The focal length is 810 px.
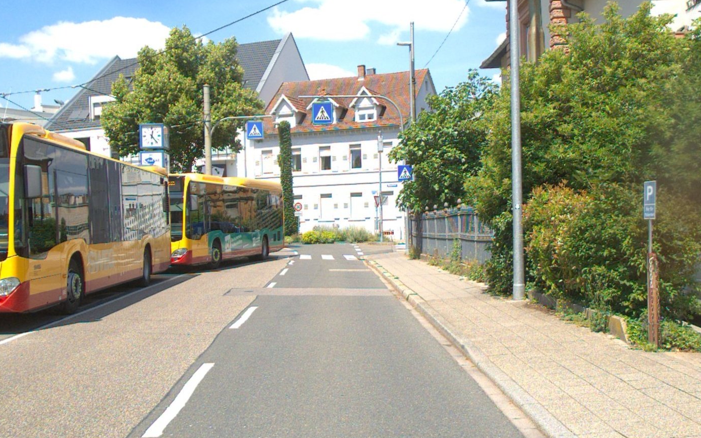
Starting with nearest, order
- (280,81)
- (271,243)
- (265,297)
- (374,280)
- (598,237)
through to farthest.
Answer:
(598,237)
(265,297)
(374,280)
(271,243)
(280,81)

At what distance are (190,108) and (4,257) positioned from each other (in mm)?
31087

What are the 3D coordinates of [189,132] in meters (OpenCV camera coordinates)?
(-8.42, -4.28, 42.45)

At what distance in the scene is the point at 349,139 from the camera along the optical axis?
63726mm

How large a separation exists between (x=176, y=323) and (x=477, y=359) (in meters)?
5.35

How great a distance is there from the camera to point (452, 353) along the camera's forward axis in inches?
384

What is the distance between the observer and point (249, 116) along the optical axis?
4367 cm

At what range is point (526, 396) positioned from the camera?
7.09 m

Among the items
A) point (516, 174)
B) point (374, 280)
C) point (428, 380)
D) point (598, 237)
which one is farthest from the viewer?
point (374, 280)

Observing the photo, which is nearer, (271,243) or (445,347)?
(445,347)

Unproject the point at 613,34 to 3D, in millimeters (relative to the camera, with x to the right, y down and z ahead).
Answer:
(4393, -2943, 13670)

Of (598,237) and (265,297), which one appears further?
(265,297)

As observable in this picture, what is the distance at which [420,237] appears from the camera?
28582 mm

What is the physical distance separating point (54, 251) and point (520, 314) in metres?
7.31

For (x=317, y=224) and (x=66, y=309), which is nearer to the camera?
(x=66, y=309)

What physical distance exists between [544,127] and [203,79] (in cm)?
3186

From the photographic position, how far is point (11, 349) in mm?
10220

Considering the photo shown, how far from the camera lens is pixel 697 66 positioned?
45.1ft

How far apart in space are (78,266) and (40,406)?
783 centimetres

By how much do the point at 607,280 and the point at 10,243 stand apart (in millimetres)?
8123

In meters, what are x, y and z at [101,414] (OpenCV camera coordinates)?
(-2.02, 1.50, 6.56)

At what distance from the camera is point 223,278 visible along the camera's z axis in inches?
888

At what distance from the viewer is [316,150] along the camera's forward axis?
2551 inches
